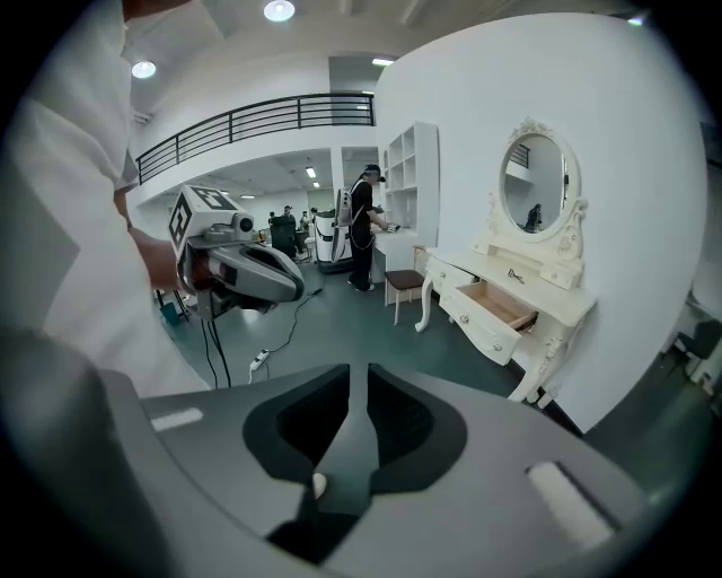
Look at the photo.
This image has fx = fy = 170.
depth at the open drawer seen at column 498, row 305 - 0.727 m
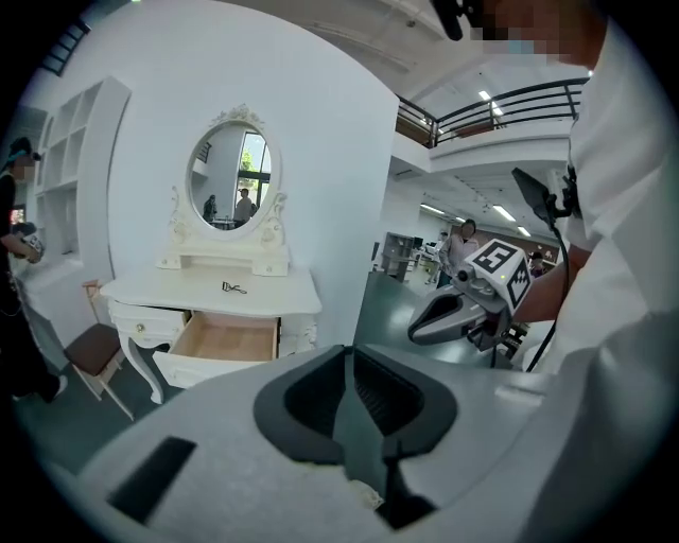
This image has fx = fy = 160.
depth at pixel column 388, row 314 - 2.318 m
